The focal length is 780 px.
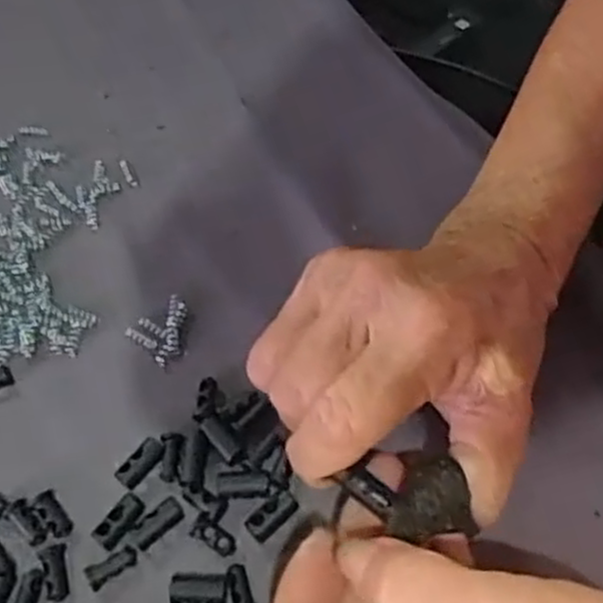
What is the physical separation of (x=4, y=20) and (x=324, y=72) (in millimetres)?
187

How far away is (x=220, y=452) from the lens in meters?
0.29

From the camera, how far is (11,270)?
33.5 centimetres

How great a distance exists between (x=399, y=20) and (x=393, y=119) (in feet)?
0.70

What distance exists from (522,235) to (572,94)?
7.4 centimetres

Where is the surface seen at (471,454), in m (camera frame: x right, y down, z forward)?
(0.051, 0.046, 0.242)

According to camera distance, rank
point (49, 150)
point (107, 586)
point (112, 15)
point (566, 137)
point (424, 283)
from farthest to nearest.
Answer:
point (112, 15)
point (49, 150)
point (566, 137)
point (107, 586)
point (424, 283)

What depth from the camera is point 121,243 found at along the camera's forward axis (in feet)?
1.13

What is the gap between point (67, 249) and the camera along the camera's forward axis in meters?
0.34

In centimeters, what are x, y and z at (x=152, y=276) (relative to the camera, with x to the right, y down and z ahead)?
(-6.4, -1.1, 33.7)

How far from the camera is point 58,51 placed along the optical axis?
0.43 m

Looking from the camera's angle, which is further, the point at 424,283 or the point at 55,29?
the point at 55,29

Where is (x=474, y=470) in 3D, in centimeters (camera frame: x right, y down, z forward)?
(5.2, 5.0, 23.9)

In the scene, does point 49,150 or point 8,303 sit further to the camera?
point 49,150

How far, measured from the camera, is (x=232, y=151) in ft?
1.27

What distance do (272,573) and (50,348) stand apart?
0.13 m

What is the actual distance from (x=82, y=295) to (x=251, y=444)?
100mm

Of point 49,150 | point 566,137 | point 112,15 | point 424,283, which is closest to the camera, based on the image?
point 424,283

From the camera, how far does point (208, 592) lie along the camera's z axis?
26.3 cm

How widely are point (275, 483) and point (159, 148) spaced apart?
17.5 cm

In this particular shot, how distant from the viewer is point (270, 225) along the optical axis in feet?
1.22

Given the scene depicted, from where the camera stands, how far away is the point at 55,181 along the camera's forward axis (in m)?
0.36

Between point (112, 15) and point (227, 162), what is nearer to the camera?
point (227, 162)
